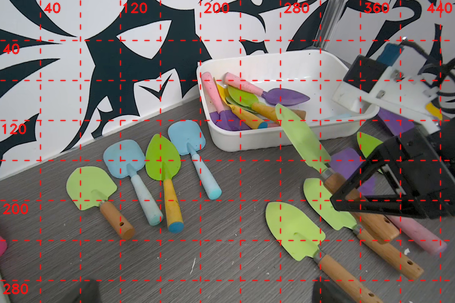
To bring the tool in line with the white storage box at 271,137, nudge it right.
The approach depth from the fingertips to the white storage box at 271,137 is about 33.8 centimetres.
